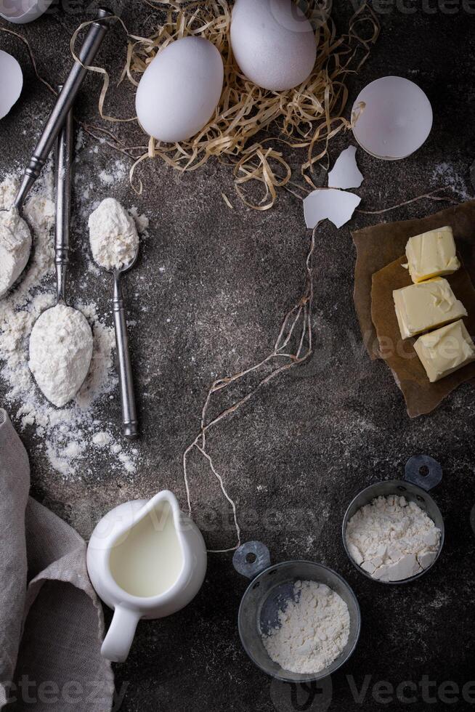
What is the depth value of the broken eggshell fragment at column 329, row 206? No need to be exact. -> 56 centimetres
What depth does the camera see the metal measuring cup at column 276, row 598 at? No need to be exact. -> 54 centimetres
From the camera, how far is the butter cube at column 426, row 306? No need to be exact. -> 54 centimetres
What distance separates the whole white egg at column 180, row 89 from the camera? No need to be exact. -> 51 centimetres
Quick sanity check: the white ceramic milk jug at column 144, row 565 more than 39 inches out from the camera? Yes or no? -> no
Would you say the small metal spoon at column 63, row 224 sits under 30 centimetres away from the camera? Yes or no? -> no
